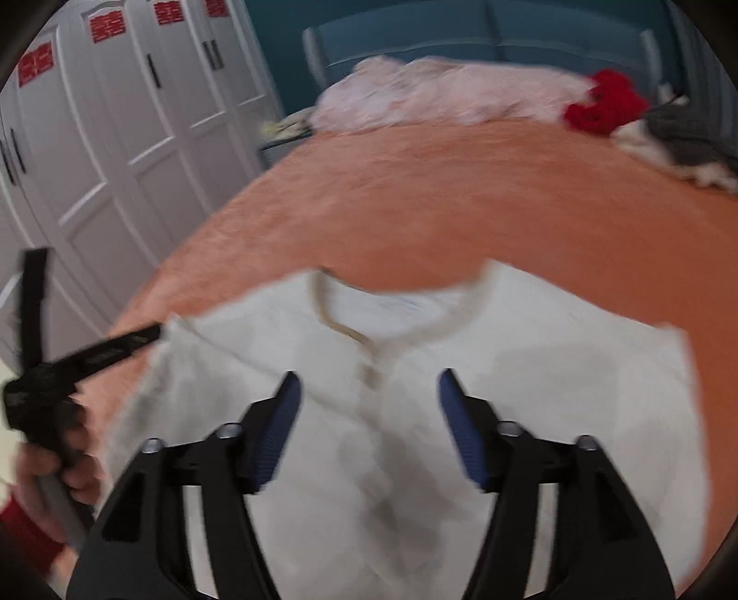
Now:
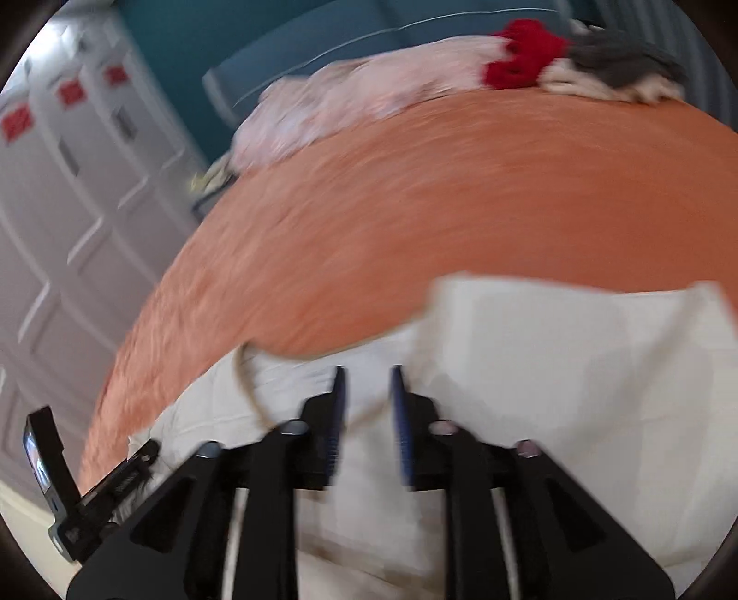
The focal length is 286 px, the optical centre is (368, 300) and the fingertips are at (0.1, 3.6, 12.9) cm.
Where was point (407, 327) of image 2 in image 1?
[460, 290]
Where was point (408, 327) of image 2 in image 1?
[461, 290]
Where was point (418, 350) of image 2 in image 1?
[466, 308]
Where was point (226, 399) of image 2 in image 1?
[295, 309]
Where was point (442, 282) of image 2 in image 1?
[493, 262]
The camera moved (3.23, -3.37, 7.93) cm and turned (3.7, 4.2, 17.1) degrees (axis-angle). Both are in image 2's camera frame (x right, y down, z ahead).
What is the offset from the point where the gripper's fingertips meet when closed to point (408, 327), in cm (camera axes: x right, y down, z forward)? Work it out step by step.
Same point in image 1: (461, 290)
Lens distortion: small
With the camera's turn undone = (461, 290) rotated by (-3.7, -4.2, -17.1) degrees = (434, 285)
Disparity in y = 285 − 327 = -42 px
Pixels from centre = 285 − 300 = -15 px
Depth = (focal length × move down − pixels from centre × move ahead) ÷ disparity = (286 × (-3.37) − (-15) × 7.93) ÷ (-42) = (-963.82 − (-118.95)) ÷ (-42) = -844.87 ÷ (-42) = 20.1 cm
Right of the camera = (x − centre x) × depth ÷ focal length = (408 − 368) × 20.1 ÷ 286 = 2.8 cm
Down from the camera = (y − centre y) × depth ÷ focal length = (327 − 300) × 20.1 ÷ 286 = 1.9 cm
Offset = (right, down, depth) − fingertips = (2.8, 1.9, 20.1) − (0.1, 3.6, 12.9) = (2.7, -1.7, 7.2) cm
If I closed now, would that point be between the fingertips? no
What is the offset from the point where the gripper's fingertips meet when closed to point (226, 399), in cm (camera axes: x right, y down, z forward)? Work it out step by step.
Same point in image 1: (295, 309)
Lens distortion: too large to triangulate
Depth by eye ≈ 19.3 cm
Right of the camera ≈ -11.1 cm
Down from the camera ≈ 7.6 cm
Offset = (right, down, depth) − fingertips = (-11.1, 7.6, 19.3) − (0.1, 3.6, 12.9) = (-11.2, 4.0, 6.4) cm
If I closed now, would that point be between the fingertips? no
